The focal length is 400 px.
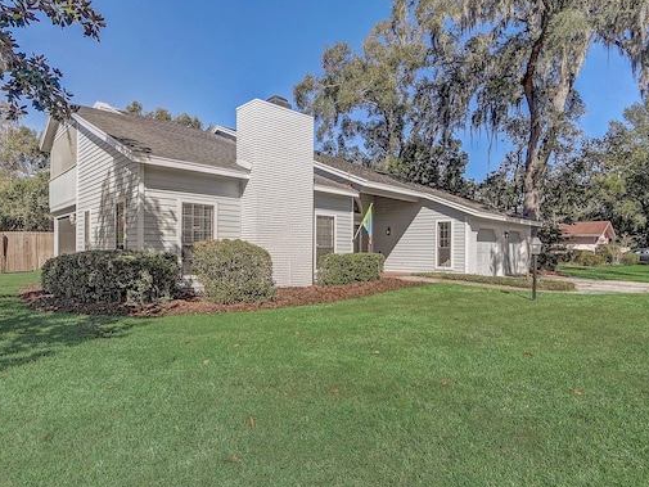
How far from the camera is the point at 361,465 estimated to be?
2.36 meters

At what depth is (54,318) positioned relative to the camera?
21.1ft

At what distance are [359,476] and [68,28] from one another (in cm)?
579

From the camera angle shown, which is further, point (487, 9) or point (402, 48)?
point (402, 48)

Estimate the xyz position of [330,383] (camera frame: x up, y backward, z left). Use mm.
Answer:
(-1269, -3602, -55)

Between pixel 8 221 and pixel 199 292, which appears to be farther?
pixel 8 221

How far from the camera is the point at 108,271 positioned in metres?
7.23

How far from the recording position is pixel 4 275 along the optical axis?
1448cm

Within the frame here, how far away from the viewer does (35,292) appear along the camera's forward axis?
31.5 feet

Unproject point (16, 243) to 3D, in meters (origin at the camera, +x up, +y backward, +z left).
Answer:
(0.00, -16.37, 12.95)

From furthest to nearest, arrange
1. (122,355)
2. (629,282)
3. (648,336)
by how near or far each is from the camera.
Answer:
(629,282)
(648,336)
(122,355)

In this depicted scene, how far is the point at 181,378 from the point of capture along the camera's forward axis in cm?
369

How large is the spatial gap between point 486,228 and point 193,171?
36.8ft

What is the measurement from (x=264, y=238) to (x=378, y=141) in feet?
62.6

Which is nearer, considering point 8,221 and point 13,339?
point 13,339

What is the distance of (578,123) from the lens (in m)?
18.2

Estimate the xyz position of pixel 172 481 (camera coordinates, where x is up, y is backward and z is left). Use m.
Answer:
(-1.32, -2.19, 0.84)

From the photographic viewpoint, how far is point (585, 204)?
74.8ft

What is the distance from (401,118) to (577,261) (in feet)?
54.3

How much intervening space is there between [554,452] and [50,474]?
3.01 meters

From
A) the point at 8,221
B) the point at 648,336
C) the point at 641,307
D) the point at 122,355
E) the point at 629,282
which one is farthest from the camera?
the point at 8,221

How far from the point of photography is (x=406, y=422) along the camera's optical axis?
9.47 ft

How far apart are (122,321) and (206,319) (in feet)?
4.14
